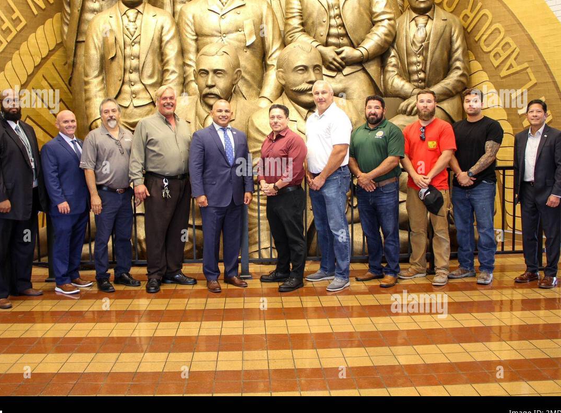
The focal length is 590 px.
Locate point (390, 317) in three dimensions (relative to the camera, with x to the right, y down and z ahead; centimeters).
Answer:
(79, 80, 432)

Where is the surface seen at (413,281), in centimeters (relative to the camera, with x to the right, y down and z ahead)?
(117, 66, 526)

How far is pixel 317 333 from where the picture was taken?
4.01 metres

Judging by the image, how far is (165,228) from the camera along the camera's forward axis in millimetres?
5004

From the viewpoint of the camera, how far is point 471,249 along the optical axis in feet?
17.5

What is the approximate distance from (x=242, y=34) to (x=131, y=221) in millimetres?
3590

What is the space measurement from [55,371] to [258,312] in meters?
1.55

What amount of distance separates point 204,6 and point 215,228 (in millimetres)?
3989

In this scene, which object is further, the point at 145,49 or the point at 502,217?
the point at 145,49

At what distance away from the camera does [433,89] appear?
7762mm

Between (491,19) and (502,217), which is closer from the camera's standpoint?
(502,217)

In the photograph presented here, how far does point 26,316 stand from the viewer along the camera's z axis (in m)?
4.43

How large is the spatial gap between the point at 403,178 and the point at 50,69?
595cm

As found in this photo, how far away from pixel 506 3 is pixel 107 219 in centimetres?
593

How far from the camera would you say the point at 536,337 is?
390cm

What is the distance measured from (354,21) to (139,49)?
290 centimetres

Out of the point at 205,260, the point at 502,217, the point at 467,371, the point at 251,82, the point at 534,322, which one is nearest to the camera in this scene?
the point at 467,371

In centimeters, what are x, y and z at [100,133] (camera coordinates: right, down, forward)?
(-150, -61, 487)

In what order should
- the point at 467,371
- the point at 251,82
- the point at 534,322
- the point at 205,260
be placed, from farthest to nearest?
1. the point at 251,82
2. the point at 205,260
3. the point at 534,322
4. the point at 467,371

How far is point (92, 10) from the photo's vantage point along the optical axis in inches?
346

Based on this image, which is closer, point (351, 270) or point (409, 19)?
point (351, 270)

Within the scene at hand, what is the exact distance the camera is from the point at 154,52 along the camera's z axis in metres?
7.85

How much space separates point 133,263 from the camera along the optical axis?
5930 millimetres
